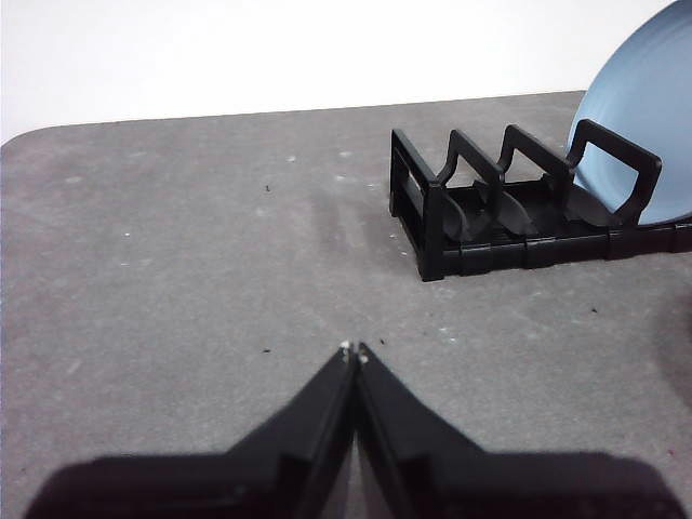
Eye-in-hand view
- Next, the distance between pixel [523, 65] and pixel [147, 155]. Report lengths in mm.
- approximately 590 millimeters
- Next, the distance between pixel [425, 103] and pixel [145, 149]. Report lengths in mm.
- approximately 424 millimeters
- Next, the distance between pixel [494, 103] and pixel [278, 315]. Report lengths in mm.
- approximately 587 millimeters
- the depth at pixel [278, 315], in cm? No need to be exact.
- approximately 34 centimeters
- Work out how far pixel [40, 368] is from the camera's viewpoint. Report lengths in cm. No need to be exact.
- approximately 30 centimeters
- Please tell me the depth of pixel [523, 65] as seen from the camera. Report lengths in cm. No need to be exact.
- approximately 80 centimeters
